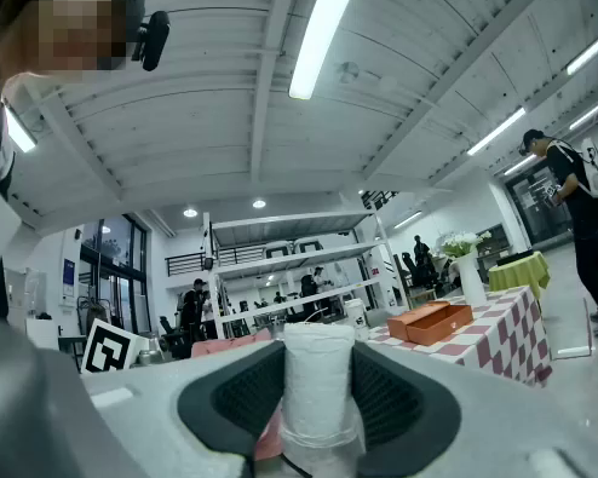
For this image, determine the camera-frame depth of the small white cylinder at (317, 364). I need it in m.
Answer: about 0.09 m
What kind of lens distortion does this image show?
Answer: Wide-angle, fisheye-like distortion
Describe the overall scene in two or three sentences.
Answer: A wide-angle view from a gripper shows a large indoor workspace with a pale ceiling, strip lights and a tall white shelving unit. Dark gripper fingers hold a white, wrapped-looking object in the foreground, near a table with a checkered cloth, an open orange box and a vase of white flowers. Several people are around the room, including one in dark clothes and a cap on the right.
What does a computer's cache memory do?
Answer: It keeps frequently used data close to the processor so that it can be accessed faster.
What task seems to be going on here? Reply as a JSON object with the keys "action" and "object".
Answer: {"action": "gripping", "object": "white wrapped-looking cylinder"}
